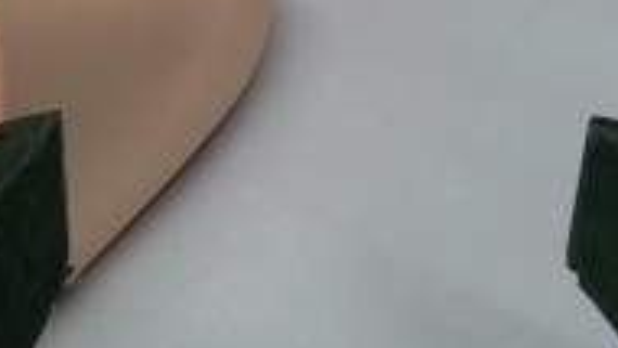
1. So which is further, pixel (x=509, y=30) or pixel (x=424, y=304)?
pixel (x=509, y=30)
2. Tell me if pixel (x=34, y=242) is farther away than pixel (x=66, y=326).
nope
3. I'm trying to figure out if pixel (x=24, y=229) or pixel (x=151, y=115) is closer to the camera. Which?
pixel (x=24, y=229)
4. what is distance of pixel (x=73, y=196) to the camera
15 cm
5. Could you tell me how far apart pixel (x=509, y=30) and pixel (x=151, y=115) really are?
14 cm
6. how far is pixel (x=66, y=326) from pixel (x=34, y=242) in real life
9 cm
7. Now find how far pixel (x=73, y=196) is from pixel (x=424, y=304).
8 cm
